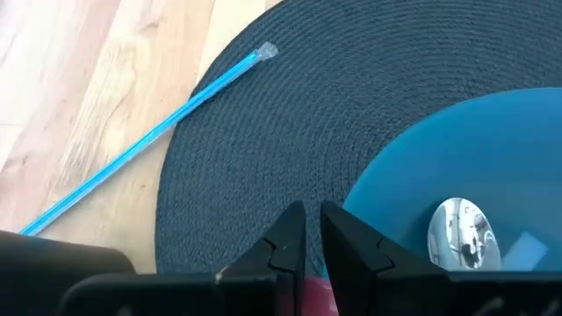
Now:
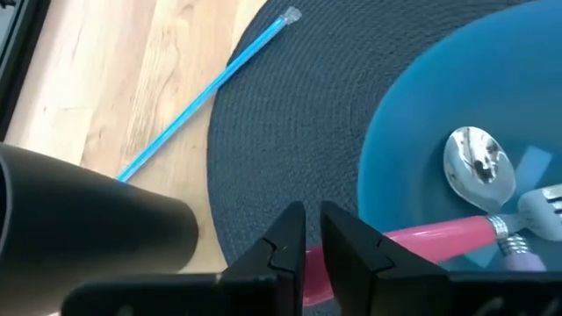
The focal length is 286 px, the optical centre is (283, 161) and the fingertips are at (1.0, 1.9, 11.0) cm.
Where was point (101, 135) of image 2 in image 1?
[26, 161]
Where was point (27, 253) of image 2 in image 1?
out of view
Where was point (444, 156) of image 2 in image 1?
[430, 226]
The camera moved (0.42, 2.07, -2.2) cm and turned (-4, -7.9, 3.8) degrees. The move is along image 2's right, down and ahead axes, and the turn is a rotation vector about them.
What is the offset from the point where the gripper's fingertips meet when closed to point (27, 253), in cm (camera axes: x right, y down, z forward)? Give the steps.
In image 1: out of view, so can't triangulate
Estimated depth ~ 9.7 cm
Right of the camera ~ -8.8 cm
Down from the camera ~ 3.1 cm
From the fingertips = (right, down, depth) - fingertips = (-8.8, 3.1, 9.7) - (1.0, 1.9, 11.0) = (-9.8, 1.2, -1.3) cm
Is that point where the fingertips would close? no
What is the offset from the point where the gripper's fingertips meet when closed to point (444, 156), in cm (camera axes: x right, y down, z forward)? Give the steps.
In image 1: (430, 226)
Lens distortion: small
With the camera's turn undone = (430, 226) rotated by (4, 7.9, -3.8) degrees = (485, 198)
Parallax in y = 198 - 156 = 42 px
Pixels from centre = 198 - 161 = 37 px
Depth = (focal length * move down - pixels from centre * move ahead) / parallax = (286 * 2.07 - 37 * (-2.2)) / 42 = (592.02 - (-81.4)) / 42 = 673.42 / 42 = 16.0 cm
Right of the camera = (x - centre x) * depth / focal length = (444 - 283) * 16.0 / 286 = 9.0 cm
Down from the camera = (y - centre y) * depth / focal length = (156 - 161) * 16.0 / 286 = -0.3 cm
From the fingertips = (right, down, depth) - fingertips = (9.0, -0.3, 16.0) - (1.0, 1.9, 11.0) = (8.0, -2.2, 5.0) cm
Is that point where the fingertips would close? no
